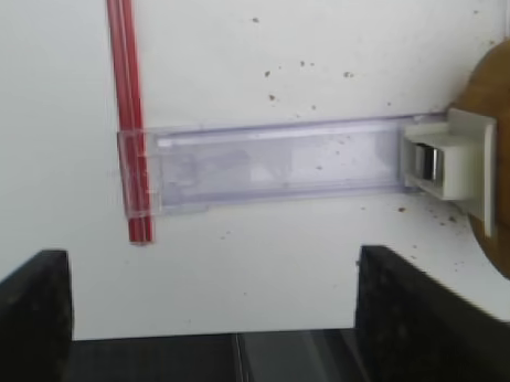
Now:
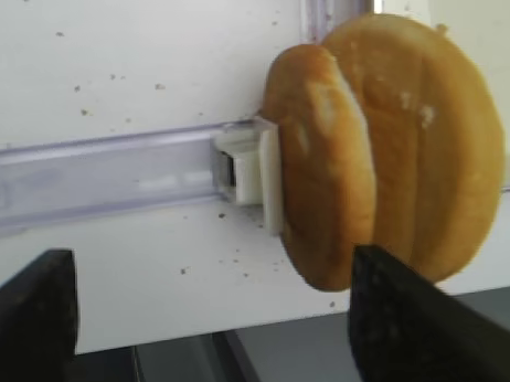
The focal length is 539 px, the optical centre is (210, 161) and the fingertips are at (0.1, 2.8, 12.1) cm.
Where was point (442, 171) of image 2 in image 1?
out of view
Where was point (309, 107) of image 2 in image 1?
out of view
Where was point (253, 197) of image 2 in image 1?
[466, 192]
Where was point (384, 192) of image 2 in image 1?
out of view
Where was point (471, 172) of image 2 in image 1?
out of view
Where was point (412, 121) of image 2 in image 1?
out of view
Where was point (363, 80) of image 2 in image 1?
out of view
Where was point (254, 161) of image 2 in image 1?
[473, 155]
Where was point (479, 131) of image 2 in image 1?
out of view
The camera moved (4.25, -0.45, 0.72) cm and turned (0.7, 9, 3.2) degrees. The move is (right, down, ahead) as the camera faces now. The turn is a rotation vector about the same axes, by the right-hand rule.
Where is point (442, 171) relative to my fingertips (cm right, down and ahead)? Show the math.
Match in image 1: out of view, so can't triangulate
Depth ≈ 16.1 cm
Right of the camera = (x - centre x) · depth / focal length = (442 - 210) · 16.1 / 539 = 6.9 cm
Down from the camera = (y - centre y) · depth / focal length = (171 - 161) · 16.1 / 539 = 0.3 cm
Offset = (right, down, depth) - fingertips = (6.9, 0.3, 16.1) - (0.1, 2.8, 12.1) = (6.8, -2.5, 4.0) cm
Would the fingertips close on that exact spot? no
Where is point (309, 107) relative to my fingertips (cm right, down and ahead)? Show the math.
Match in image 1: out of view, so can't triangulate
Depth ≈ 16.7 cm
Right of the camera = (x - centre x) · depth / focal length = (309 - 210) · 16.7 / 539 = 3.1 cm
Down from the camera = (y - centre y) · depth / focal length = (107 - 161) · 16.7 / 539 = -1.7 cm
Offset = (right, down, depth) - fingertips = (3.1, -1.7, 16.7) - (0.1, 2.8, 12.1) = (3.0, -4.5, 4.6) cm
Would the fingertips close on that exact spot? no
